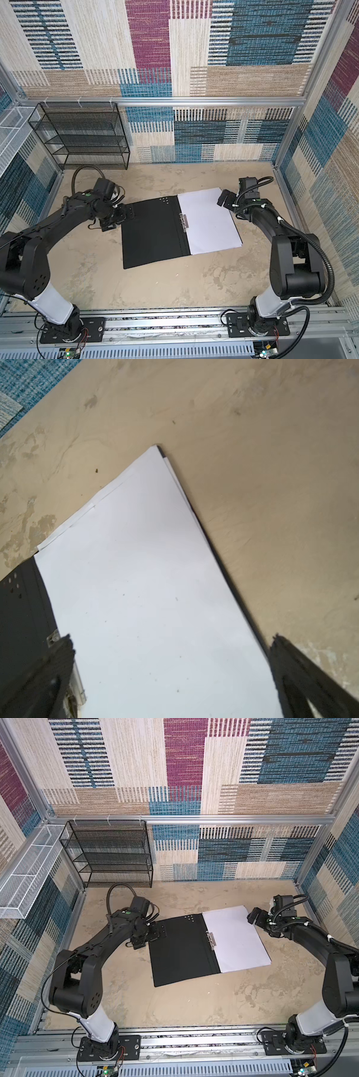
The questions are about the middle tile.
**Question:** How much more must the gripper move forward for its fingers to be level with the open black folder at (2,639)?
**Answer:** 14.3 centimeters.

**Question:** How far left/right must the TCP travel to sit in line with the open black folder at (2,639)?
**Answer:** 24.7 centimeters to the left.

